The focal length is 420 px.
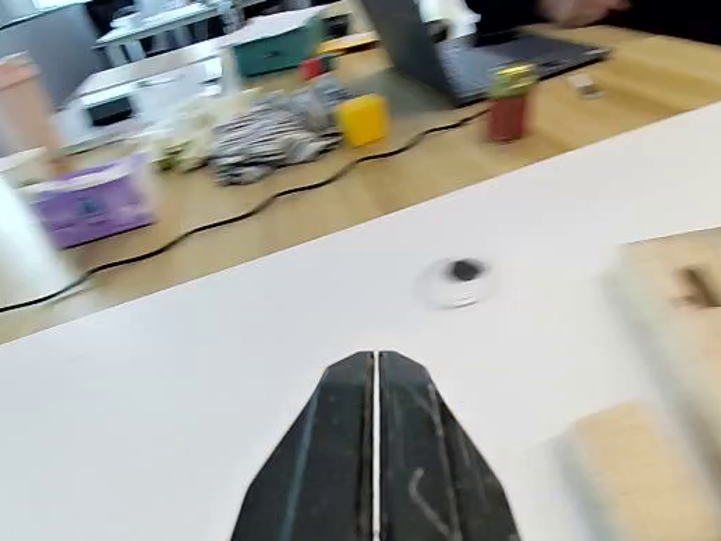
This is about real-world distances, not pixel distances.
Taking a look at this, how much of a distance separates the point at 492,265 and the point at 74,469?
1.059 feet

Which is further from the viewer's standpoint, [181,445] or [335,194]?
[335,194]

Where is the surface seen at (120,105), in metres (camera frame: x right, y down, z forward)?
(-0.494, -0.336, 0.925)

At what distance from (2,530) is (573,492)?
320 millimetres

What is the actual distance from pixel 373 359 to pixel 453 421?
0.022 metres

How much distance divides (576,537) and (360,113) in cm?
52.3

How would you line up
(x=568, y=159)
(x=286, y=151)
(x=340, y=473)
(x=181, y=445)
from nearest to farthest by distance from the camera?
(x=340, y=473) < (x=181, y=445) < (x=568, y=159) < (x=286, y=151)

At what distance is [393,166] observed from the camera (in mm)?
533

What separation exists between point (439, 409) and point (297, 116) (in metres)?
0.647

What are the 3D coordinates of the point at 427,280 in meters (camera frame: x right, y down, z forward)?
(0.053, 0.009, 0.334)

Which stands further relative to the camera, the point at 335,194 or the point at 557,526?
the point at 335,194

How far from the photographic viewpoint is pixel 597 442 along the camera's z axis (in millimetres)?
186

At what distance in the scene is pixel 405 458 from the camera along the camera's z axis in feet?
0.199

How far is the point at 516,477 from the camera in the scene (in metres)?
0.199

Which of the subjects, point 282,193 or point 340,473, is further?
point 282,193

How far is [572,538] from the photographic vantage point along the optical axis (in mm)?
174

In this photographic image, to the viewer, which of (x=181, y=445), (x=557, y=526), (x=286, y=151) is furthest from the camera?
(x=286, y=151)

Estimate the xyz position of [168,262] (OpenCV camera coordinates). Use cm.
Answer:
(-20.7, -0.7, 46.0)

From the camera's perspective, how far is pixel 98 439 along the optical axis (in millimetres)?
274

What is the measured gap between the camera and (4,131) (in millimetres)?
716

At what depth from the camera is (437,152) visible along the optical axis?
1.754 feet

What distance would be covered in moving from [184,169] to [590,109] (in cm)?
55.1

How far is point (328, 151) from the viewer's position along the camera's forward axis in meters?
0.607
